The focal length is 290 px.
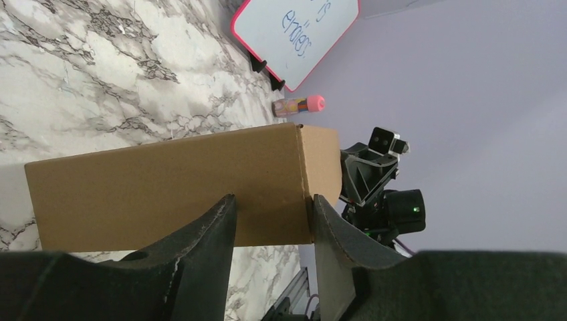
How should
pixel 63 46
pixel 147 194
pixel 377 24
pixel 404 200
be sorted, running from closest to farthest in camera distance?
pixel 147 194, pixel 63 46, pixel 404 200, pixel 377 24

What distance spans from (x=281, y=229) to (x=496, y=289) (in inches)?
4.89

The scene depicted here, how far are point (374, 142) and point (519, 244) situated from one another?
0.571m

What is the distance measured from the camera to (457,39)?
2.668 ft

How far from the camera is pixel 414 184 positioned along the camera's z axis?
0.819 meters

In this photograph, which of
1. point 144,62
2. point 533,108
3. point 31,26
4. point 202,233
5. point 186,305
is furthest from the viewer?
point 533,108

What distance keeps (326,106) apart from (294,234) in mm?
791

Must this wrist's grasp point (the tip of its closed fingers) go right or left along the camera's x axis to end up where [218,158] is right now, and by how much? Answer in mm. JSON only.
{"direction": "left", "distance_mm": 29}

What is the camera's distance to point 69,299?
0.035 m

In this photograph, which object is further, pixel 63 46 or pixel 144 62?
pixel 144 62

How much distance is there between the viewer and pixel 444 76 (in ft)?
2.680

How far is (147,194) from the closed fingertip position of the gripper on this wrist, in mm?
77

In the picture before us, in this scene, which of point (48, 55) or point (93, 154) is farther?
point (48, 55)

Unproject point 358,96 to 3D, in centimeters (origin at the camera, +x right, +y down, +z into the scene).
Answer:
(21.8, -20.4, 87.8)

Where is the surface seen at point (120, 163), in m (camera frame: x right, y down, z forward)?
(-0.099, 0.000, 0.171)

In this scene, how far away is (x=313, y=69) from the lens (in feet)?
3.014

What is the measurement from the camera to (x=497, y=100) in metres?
0.777

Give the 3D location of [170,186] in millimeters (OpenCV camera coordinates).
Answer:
(-66, 13, 165)

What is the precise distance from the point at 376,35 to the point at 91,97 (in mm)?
840

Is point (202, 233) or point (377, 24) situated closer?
point (202, 233)

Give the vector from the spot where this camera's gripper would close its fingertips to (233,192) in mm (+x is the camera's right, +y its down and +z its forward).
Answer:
(-22, -3, 8)

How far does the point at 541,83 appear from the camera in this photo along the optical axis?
74.9 cm

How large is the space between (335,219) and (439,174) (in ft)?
2.661

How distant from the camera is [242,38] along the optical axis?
20.70 inches

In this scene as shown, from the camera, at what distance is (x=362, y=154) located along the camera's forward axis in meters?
0.477

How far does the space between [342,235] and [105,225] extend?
158 mm

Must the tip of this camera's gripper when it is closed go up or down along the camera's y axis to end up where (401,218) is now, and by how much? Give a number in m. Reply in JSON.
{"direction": "down", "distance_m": 0.069}
